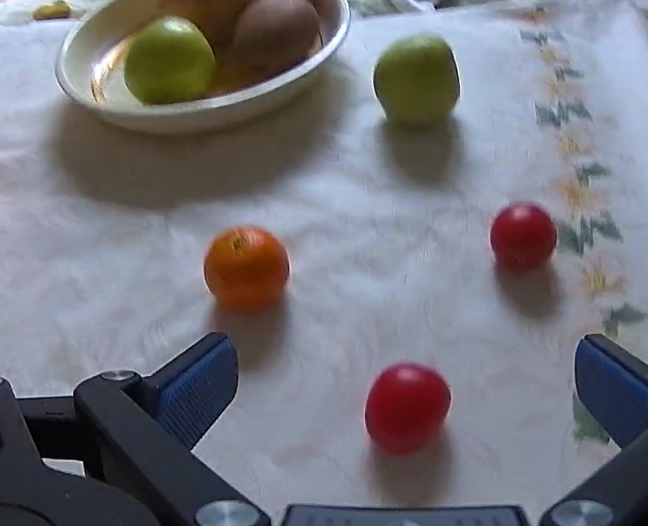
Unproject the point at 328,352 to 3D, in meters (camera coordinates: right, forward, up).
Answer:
(0.002, 0.244, -0.036)

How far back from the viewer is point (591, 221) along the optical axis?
0.276 m

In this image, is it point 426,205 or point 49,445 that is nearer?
point 49,445

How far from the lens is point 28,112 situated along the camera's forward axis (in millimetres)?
365

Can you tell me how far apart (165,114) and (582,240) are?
0.217 m

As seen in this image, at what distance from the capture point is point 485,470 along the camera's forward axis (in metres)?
0.206

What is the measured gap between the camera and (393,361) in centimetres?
23.8

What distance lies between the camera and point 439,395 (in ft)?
0.674

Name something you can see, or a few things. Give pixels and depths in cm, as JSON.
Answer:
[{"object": "red tomato", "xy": [407, 408], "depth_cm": 20.3}]

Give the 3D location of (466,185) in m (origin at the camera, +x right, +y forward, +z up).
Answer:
(0.072, 0.298, 0.039)

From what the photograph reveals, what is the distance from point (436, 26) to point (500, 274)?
0.745 ft

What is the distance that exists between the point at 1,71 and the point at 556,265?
41.6cm

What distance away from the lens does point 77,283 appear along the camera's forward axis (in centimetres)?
27.3

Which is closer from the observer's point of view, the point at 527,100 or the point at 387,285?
the point at 387,285

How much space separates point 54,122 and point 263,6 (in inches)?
6.04

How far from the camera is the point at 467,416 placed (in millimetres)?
220

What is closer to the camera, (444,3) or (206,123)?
(206,123)

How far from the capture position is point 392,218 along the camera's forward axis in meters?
0.287
